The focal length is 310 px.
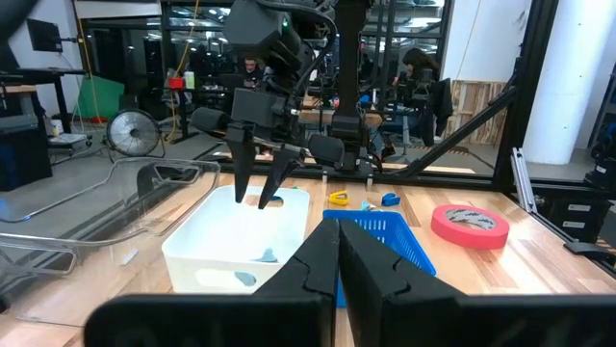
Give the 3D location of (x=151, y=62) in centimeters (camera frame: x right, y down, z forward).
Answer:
(-222.0, -160.0, 432.9)

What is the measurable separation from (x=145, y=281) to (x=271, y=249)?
168mm

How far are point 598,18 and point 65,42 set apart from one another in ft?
18.540

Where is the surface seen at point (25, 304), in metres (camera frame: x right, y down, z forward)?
(-0.311, 0.139, 0.338)

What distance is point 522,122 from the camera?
2.250ft

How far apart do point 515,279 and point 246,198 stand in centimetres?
39.7

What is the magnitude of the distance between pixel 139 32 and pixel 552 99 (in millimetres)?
5166

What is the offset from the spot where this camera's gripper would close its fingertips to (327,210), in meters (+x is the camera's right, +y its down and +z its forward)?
(0.016, 0.031, 0.352)

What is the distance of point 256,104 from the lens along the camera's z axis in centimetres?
32.7

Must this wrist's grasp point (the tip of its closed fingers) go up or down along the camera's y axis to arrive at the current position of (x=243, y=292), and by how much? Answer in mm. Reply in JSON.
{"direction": "down", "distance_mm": 94}

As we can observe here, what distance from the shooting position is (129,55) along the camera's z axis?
4321 millimetres

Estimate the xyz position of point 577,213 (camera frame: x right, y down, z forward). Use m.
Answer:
(0.637, 0.088, 0.733)

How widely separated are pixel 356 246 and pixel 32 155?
13.041 feet

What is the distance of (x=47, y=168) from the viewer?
10.333 ft

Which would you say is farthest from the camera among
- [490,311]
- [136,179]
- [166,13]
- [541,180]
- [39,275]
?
[166,13]

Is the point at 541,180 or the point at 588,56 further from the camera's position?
the point at 588,56

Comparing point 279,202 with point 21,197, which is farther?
point 21,197

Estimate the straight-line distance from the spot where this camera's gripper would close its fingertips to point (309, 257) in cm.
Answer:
3.7

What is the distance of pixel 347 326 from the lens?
330 mm

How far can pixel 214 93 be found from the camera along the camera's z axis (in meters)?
3.569

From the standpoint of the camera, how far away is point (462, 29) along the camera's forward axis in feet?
11.744

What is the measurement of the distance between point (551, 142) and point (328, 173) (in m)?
3.752

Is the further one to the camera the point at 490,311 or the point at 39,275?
the point at 39,275

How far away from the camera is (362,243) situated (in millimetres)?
83

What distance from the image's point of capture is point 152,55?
169.53 inches

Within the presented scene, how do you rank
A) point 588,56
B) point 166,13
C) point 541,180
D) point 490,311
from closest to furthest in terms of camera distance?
point 490,311, point 541,180, point 588,56, point 166,13

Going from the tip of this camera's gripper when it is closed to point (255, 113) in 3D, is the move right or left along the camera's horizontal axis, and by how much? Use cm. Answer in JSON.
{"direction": "left", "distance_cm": 6.8}
